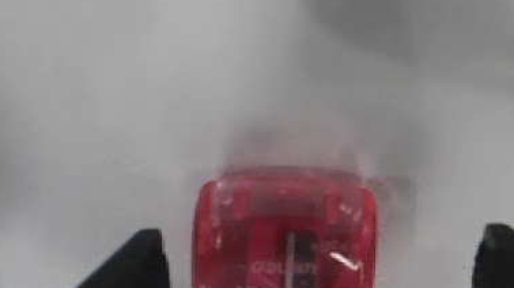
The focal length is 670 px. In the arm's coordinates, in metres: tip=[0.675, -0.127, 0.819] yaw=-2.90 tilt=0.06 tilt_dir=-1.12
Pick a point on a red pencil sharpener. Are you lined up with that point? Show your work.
Red pencil sharpener: at (283, 234)
Spot straight below the gripper: (316, 220)
Gap right in the picture: about -0.007 m
Gap up in the picture: about -0.001 m
Picture right, in the arm's axes = (cos(yaw), sin(yaw)) = (cos(-2.90), sin(-2.90)) = (-0.971, -0.239)
Picture up, in the arm's axes = (-sin(yaw), cos(yaw)) = (0.239, -0.971)
Move = gap right * picture right + gap up * picture up = -0.007 * (-0.971, -0.239) + (-0.001) * (0.239, -0.971) = (0.007, 0.003) m
New position = tip + move = (0.675, -0.127) + (0.007, 0.003) = (0.682, -0.124) m
Length of the move = sqrt(0.007^2 + 0.003^2) = 0.008 m
Lined up (within 0.02 m)? 0.008 < 0.02, so yes
